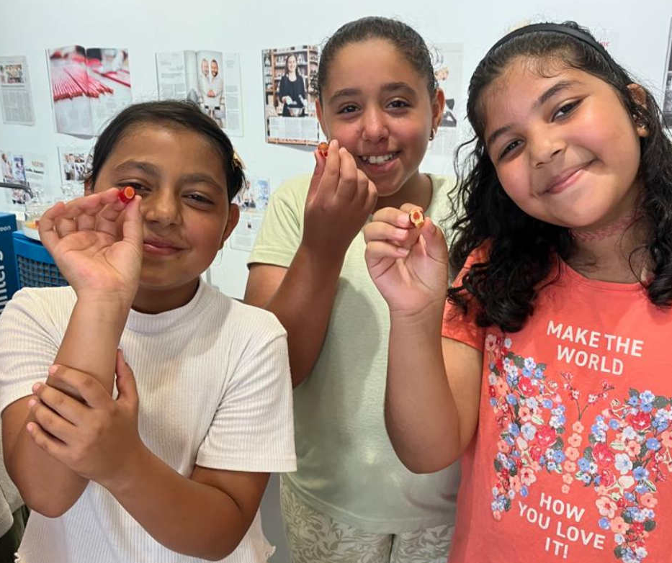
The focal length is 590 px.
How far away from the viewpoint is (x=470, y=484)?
87cm

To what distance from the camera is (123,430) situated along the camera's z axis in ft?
2.03

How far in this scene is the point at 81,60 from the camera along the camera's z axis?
7.40 ft

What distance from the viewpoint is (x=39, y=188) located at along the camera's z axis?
2.53 metres

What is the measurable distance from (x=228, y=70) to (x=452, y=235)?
4.03ft

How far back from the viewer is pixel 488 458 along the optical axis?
0.84 meters

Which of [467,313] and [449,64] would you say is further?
[449,64]

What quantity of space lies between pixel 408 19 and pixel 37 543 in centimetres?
144

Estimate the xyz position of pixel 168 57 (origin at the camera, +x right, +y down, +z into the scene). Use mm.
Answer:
(-576, -770, 2021)

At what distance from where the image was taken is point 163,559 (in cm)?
76

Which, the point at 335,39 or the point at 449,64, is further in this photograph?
the point at 449,64

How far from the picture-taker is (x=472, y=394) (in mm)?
870

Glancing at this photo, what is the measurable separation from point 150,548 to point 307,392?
350 millimetres

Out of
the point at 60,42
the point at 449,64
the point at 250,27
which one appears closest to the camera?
the point at 449,64

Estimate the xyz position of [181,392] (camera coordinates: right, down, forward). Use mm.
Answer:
(-208, 149, 791)

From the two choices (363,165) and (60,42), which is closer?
(363,165)

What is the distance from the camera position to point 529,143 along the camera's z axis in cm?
74

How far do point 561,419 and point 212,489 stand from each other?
460 mm

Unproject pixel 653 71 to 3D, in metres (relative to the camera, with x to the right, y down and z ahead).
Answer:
(0.71, -0.47, 1.32)

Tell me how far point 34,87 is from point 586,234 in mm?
2399

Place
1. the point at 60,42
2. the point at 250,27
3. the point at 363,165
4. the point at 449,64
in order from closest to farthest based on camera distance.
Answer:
the point at 363,165 < the point at 449,64 < the point at 250,27 < the point at 60,42

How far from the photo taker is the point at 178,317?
0.82m

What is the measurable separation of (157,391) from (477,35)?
4.00ft
